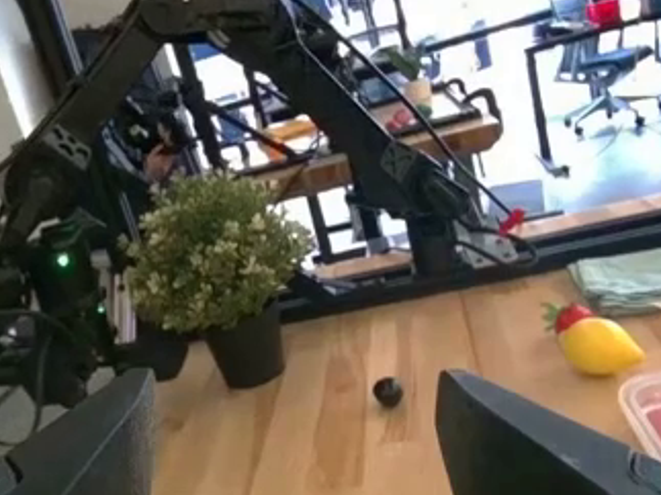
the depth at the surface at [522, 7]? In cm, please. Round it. Somewhere near 448 cm.
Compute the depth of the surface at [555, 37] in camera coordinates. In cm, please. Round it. Close to 444 cm.
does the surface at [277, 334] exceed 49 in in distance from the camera no
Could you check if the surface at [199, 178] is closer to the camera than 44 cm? no
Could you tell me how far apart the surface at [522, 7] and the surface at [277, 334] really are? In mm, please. Roughly 4324 mm.
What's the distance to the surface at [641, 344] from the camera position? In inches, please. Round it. The depth is 23 in.
